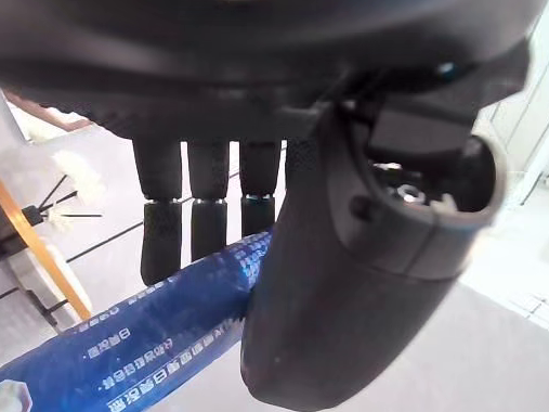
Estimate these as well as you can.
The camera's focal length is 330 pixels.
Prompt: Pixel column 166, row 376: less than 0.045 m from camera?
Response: Nope

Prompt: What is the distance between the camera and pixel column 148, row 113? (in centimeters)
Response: Maybe 5.5 cm.

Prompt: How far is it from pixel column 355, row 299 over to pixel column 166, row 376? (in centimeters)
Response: 6.7 cm or so.

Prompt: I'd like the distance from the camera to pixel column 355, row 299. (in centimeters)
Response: Estimated at 6.0 cm.

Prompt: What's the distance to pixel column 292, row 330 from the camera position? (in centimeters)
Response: 6.9 cm, roughly.

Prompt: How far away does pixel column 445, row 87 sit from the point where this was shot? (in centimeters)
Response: Looks like 5.3 cm.

